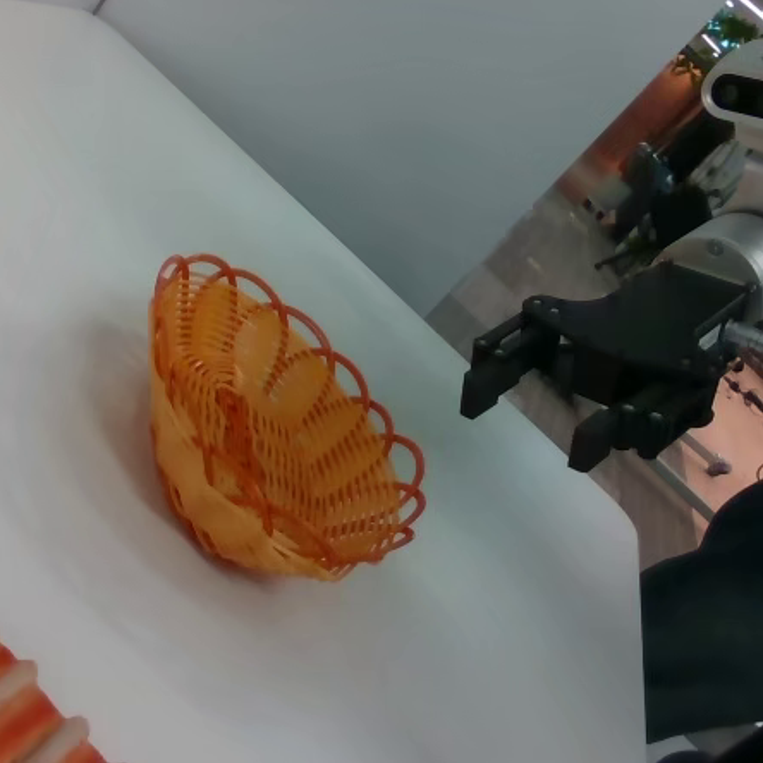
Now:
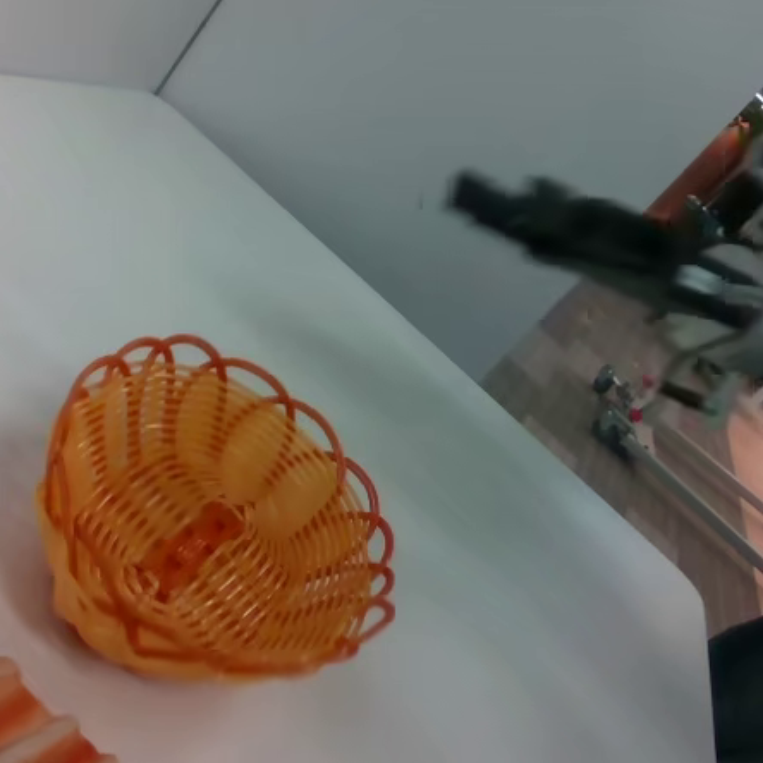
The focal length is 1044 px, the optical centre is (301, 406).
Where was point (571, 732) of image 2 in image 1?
[499, 653]
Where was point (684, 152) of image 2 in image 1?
[630, 86]
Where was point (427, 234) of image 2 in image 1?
[372, 166]
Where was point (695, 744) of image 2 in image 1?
[620, 666]
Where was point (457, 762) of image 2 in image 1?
[385, 678]
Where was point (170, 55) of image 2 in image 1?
out of view
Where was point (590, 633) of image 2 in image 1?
[522, 559]
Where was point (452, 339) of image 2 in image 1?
[397, 274]
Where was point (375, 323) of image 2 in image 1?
[318, 255]
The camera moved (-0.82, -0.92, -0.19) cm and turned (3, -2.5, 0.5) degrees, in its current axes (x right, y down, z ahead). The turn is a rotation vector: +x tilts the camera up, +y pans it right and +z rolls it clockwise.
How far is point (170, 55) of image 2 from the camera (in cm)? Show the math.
In image 1: out of view, so can't triangulate
Depth by eye: about 77.5 cm
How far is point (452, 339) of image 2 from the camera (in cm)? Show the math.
In image 1: (397, 274)
Lens distortion: small
Corrected for the turn = (397, 274) rotated by (-3, 2.5, -0.5) degrees = (442, 328)
Parallax in y = 328 - 339 = -11 px
Pixels from centre = 328 - 406 = -78 px
Depth = (focal length * move down - pixels from centre * move ahead) / parallax = (1044 * (-0.92) - (-78) * (-0.19)) / (-11) = (-960.48 - 14.82) / (-11) = -975.3 / (-11) = 88.7 cm
